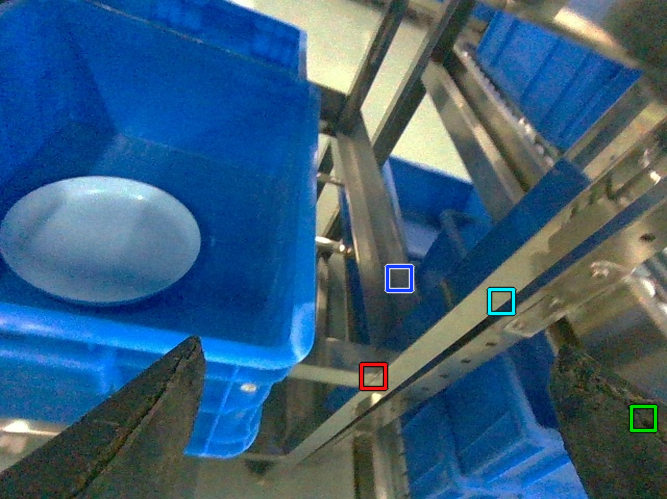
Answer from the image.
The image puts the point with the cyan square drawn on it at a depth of 359 mm.
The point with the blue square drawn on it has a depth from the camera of 588 mm.
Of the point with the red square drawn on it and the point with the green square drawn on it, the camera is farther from the point with the red square drawn on it.
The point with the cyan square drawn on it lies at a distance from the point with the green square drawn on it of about 299 mm.
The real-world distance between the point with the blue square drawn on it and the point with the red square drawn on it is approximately 156 mm.
